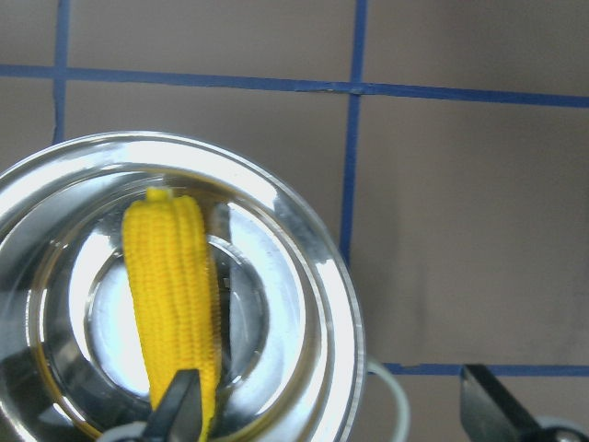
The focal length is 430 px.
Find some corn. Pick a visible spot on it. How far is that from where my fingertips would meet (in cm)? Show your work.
Where the fingertips would meet: at (328, 376), depth ≈ 16.0 cm
Corn: at (168, 261), depth ≈ 28.1 cm
Ahead = object depth − fingertip depth = 28.1 − 16.0 = 12.1 cm
Right of the fingertips ≈ -9.6 cm
Down from the fingertips ≈ -3.2 cm
Total distance = √(ahead² + right² + down²) = √(12.1² + (-9.6)² + (-3.2)²) = 15.8 cm
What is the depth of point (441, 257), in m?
0.364
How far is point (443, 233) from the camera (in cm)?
36.4
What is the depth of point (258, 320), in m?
0.331
